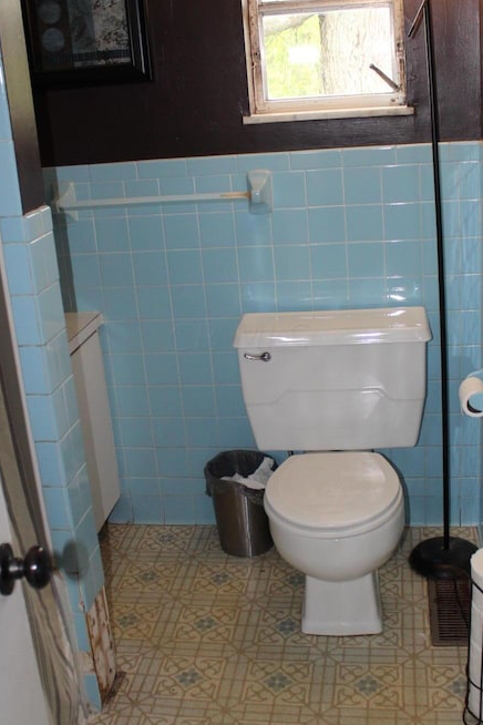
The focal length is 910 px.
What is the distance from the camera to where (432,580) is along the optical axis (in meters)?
2.83

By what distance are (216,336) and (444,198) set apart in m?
0.86

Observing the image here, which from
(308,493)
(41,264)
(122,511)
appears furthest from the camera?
(122,511)

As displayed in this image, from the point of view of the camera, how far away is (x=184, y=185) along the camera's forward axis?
2897 millimetres

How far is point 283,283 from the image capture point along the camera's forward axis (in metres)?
2.95

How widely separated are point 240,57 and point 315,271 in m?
0.70

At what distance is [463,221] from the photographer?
9.10 ft

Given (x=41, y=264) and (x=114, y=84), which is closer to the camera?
(x=41, y=264)

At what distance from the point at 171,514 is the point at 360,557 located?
1.02 m

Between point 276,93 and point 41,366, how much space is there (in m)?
1.28

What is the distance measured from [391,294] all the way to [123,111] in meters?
1.03

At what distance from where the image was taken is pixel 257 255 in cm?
293

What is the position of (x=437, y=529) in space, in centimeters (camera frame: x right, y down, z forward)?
(67, 57, 311)

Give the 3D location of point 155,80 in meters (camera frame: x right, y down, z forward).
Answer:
(-0.27, -0.88, 2.82)

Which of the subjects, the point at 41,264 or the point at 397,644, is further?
the point at 397,644

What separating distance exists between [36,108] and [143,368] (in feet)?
3.05

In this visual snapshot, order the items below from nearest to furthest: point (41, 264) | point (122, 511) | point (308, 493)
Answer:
1. point (41, 264)
2. point (308, 493)
3. point (122, 511)

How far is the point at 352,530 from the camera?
2401 millimetres

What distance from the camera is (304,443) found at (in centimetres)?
285

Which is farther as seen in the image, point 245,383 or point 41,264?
point 245,383

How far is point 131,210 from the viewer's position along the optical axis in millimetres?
2949

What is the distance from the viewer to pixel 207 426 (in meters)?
3.17

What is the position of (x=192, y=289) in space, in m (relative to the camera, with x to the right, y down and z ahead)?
(-0.16, -0.24, 3.01)
